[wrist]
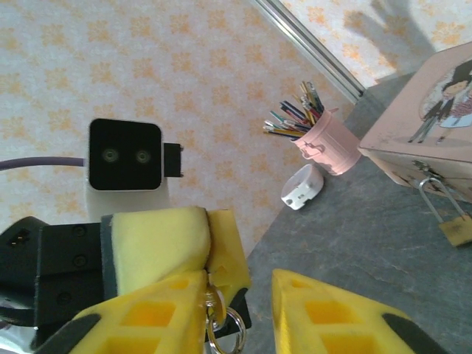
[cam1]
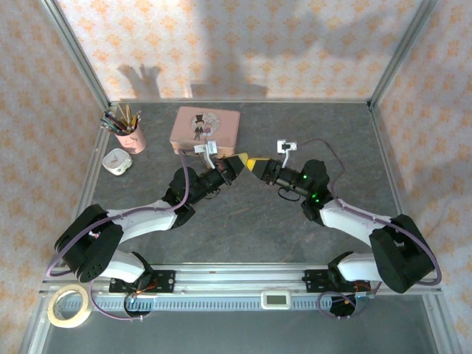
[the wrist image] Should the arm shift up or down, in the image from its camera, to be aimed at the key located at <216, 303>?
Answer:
down
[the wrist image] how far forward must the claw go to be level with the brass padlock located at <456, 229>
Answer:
170 mm
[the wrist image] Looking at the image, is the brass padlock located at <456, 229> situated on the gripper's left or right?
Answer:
right
